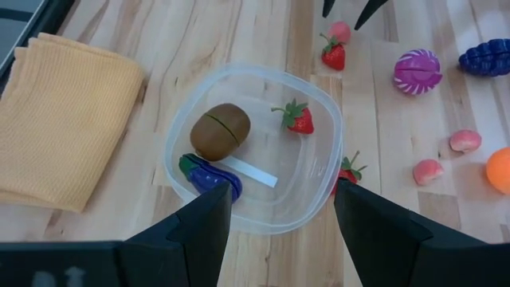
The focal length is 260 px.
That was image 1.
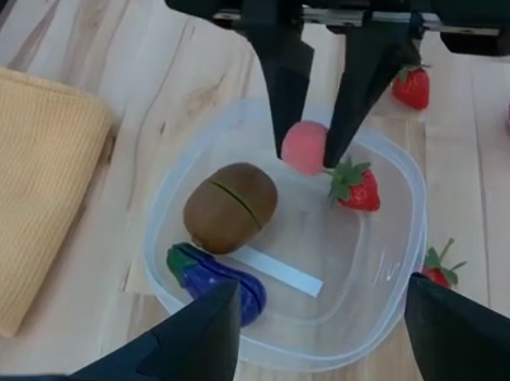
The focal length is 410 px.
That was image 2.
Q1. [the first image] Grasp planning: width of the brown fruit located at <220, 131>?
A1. 6.6 cm.

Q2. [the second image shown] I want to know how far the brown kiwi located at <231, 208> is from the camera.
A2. 25.9 cm.

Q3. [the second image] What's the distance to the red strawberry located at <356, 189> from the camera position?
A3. 29.1 cm.

